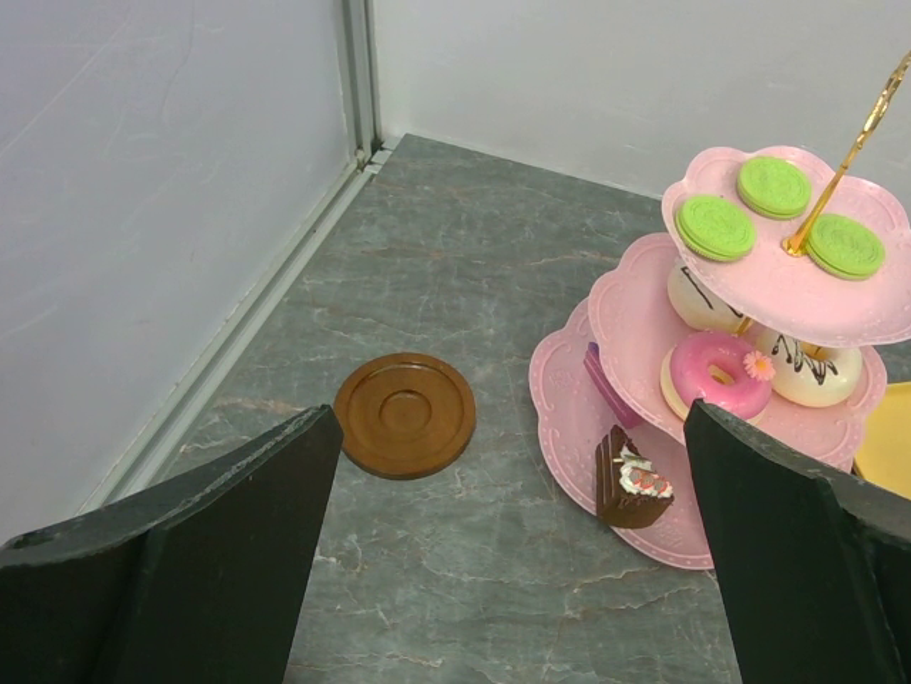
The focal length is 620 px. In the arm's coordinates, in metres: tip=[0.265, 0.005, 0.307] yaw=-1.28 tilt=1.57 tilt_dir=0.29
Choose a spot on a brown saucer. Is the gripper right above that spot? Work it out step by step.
Brown saucer: at (402, 405)
Spot straight below the gripper: (460, 678)
Gap right in the picture ≈ -0.057 m
Gap up in the picture ≈ 0.191 m
Picture right, in the arm's axes = (cos(yaw), sin(yaw)) = (cos(-1.28), sin(-1.28)) = (0.287, -0.958)
Picture up, in the arm's axes = (-sin(yaw), cos(yaw)) = (0.958, 0.287)
Move = gap right × picture right + gap up × picture up = -0.057 × (0.287, -0.958) + 0.191 × (0.958, 0.287) = (0.167, 0.109) m
Target = tip + move = (0.265, 0.005) + (0.167, 0.109) = (0.432, 0.114) m
Distance to move = √(0.167² + 0.109²) = 0.199 m
Lined up (within 0.02 m)? 0.199 ≥ 0.02, so no
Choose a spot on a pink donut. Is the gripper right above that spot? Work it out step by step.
Pink donut: at (708, 349)
Spot straight below the gripper: (460, 678)
Gap right in the picture ≈ 0.141 m
Gap up in the picture ≈ 0.162 m
Picture right, in the arm's axes = (cos(yaw), sin(yaw)) = (cos(-1.28), sin(-1.28)) = (0.287, -0.958)
Picture up, in the arm's axes = (-sin(yaw), cos(yaw)) = (0.958, 0.287)
Move = gap right × picture right + gap up × picture up = 0.141 × (0.287, -0.958) + 0.162 × (0.958, 0.287) = (0.196, -0.089) m
Target = tip + move = (0.265, 0.005) + (0.196, -0.089) = (0.461, -0.084) m
Distance to move = √(0.196² + (-0.089)²) = 0.215 m
Lined up (within 0.02 m)? 0.215 ≥ 0.02, so no
